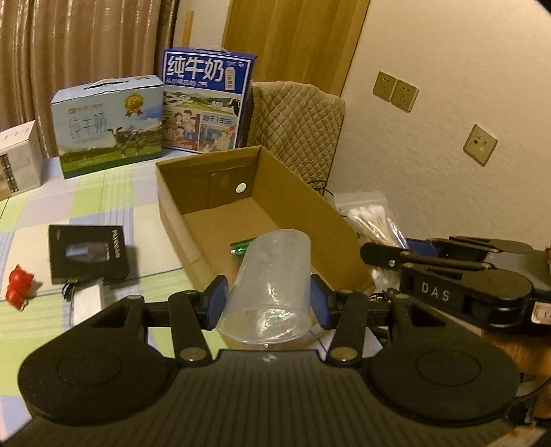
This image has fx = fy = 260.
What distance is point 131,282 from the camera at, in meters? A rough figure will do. 0.36m
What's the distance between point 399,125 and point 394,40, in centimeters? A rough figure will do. 30cm
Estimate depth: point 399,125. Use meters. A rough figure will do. 0.72m
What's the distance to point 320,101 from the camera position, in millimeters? 813mm
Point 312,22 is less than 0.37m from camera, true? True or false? False
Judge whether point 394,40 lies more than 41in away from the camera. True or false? False
